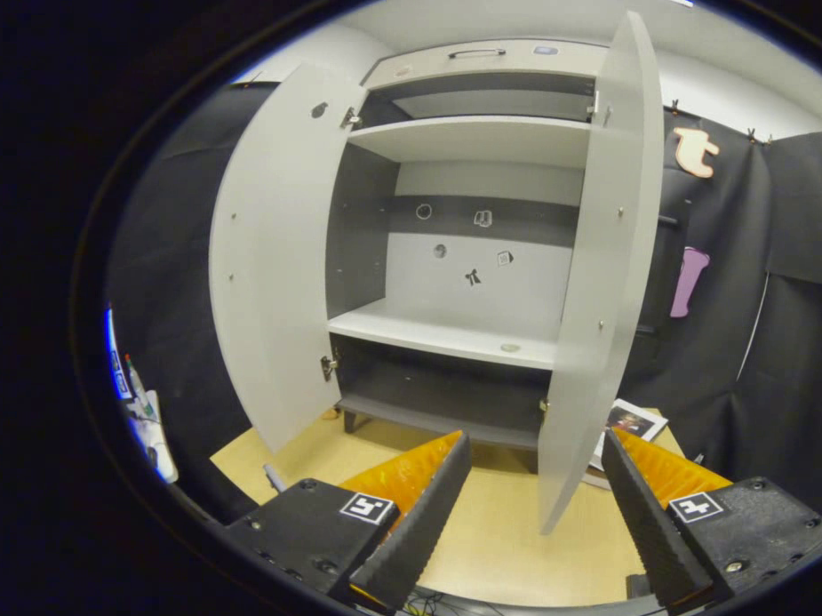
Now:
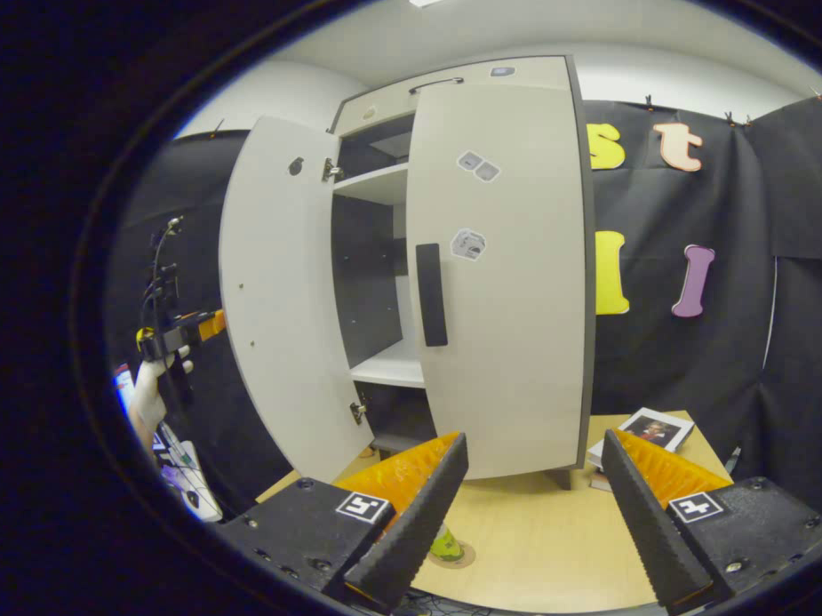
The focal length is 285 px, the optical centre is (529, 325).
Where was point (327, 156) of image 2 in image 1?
[351, 105]
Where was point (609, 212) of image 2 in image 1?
hidden
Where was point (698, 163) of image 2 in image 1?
[710, 170]
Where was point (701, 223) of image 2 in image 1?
[702, 228]
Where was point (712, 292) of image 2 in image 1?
[699, 297]
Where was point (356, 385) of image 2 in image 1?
[331, 337]
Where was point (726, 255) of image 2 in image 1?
[720, 263]
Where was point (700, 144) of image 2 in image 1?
[716, 153]
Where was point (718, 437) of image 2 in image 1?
[685, 440]
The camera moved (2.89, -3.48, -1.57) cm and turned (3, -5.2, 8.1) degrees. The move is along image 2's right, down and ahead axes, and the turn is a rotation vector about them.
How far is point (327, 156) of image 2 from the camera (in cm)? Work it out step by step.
Match in image 1: (351, 105)
Lens distortion: too large to triangulate
Depth ~ 36.6 cm
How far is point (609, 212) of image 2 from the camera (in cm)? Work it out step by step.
Match in image 1: hidden, so can't triangulate
Depth ~ 89.3 cm
